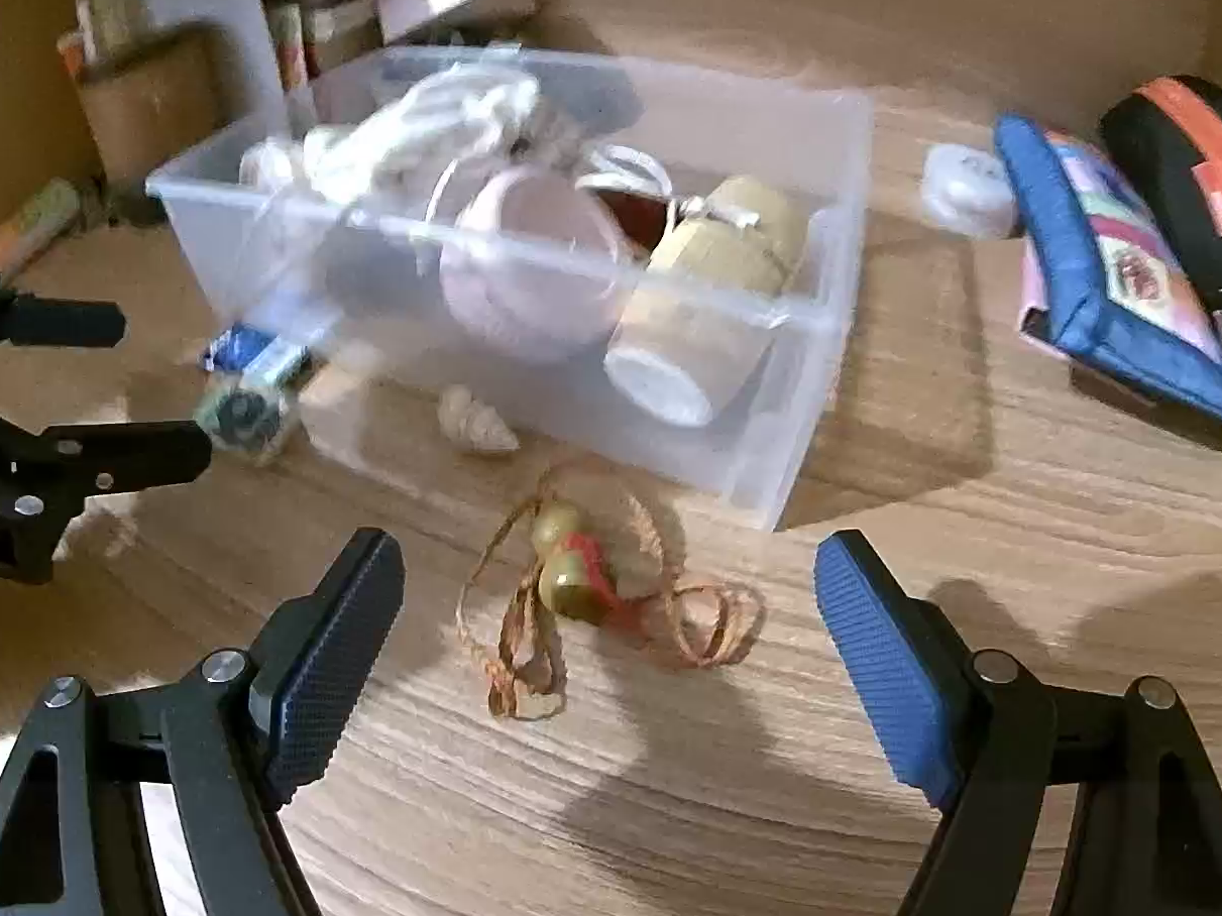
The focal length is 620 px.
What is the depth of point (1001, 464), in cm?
18.7
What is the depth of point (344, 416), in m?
0.204
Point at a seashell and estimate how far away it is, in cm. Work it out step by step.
Location: (473, 425)
Edges: (438, 399), (511, 453)
Span in the image = √((511 − 438)² + (453 − 399)²) = 91 px
True span ≈ 2.8 cm
Distance from the camera = focal length × true span ÷ span in the image = 620 × 2.8 ÷ 91 = 19.1 cm
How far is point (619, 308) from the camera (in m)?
0.143
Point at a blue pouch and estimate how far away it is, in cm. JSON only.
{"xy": [1120, 283], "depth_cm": 17.2}
